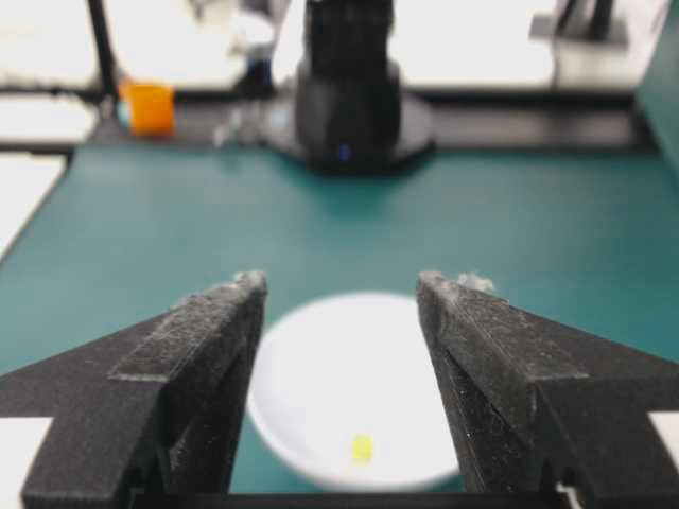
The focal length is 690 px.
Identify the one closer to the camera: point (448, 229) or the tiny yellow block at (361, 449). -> tiny yellow block at (361, 449)
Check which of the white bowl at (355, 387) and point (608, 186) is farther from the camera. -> point (608, 186)
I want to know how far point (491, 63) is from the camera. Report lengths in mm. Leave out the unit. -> 1042
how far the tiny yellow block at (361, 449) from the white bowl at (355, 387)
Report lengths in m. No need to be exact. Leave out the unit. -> 0.06
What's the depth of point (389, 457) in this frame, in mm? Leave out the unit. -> 421
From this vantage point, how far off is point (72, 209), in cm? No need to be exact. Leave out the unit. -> 67
